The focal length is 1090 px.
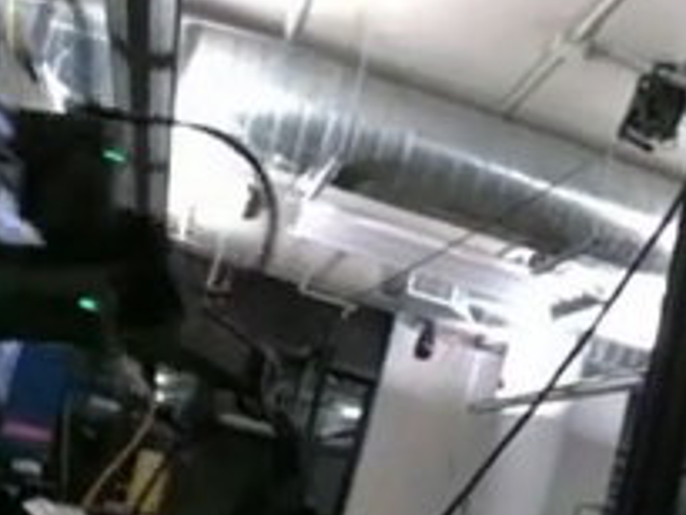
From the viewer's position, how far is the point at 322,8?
395.6cm

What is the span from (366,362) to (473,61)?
169.5cm

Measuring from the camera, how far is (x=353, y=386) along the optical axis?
513.2 centimetres

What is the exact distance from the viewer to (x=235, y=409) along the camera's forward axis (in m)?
0.889

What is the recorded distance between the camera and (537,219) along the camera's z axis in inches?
174.71

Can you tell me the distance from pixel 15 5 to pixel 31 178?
12.111 feet

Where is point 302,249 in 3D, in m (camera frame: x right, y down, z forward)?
(-0.178, -0.028, 5.154)

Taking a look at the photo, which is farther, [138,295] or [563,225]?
[563,225]

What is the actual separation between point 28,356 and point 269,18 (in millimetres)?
2801

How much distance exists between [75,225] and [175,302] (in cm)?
8.6

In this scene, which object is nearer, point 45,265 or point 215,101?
point 45,265

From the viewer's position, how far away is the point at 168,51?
325.5 centimetres

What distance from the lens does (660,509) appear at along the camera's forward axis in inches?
30.09

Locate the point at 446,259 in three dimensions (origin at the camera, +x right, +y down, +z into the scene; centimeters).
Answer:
(49.4, 1.5, 510.3)

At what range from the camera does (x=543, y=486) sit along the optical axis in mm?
5159

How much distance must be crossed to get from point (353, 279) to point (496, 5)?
190.3 cm

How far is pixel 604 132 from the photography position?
426.0 centimetres

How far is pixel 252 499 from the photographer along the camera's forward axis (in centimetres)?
86.1

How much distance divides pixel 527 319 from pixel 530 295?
12.0 cm

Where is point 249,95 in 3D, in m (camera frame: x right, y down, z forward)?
(-0.345, -0.603, 4.256)
